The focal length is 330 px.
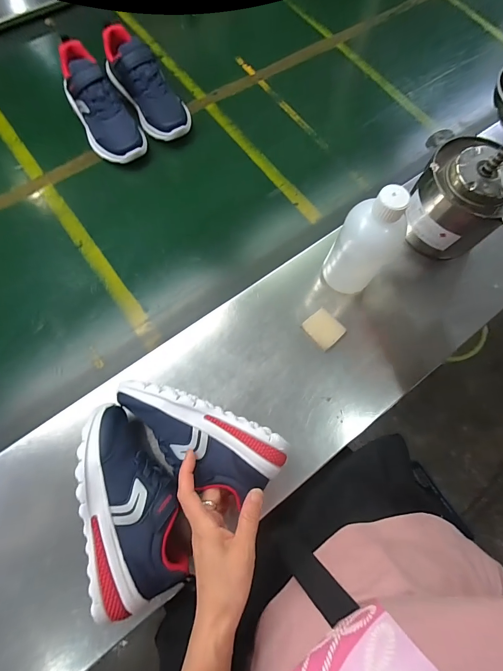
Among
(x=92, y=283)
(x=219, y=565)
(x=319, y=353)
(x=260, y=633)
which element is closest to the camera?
(x=219, y=565)

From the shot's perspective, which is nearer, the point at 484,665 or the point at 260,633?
the point at 484,665

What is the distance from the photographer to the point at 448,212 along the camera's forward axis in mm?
482

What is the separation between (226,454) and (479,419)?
1.19 m

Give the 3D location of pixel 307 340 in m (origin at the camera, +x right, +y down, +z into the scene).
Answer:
(0.083, 0.008, 0.491)

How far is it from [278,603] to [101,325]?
437 mm

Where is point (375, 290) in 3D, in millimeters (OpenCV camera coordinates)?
(199, -72, 534)

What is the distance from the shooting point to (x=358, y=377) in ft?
1.59

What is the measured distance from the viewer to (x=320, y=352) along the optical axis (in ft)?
1.60

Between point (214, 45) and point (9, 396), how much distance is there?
1.02 metres

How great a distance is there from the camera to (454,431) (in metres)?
1.20

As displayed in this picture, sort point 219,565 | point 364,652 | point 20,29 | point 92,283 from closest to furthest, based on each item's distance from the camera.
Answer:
point 364,652 → point 219,565 → point 92,283 → point 20,29

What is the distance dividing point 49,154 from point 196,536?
742 mm

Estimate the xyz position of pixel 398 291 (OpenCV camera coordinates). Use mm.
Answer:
(241, -72, 541)

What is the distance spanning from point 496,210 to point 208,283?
42.9 centimetres

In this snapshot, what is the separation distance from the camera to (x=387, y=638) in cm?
24.1

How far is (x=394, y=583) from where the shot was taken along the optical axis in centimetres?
33.3

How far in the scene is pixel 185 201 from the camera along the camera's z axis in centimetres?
59.7

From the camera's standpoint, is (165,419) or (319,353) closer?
(165,419)

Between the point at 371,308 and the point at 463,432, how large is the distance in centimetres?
96.2

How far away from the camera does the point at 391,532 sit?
387 mm

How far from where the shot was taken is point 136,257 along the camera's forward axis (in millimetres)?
554

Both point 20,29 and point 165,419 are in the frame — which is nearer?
point 165,419
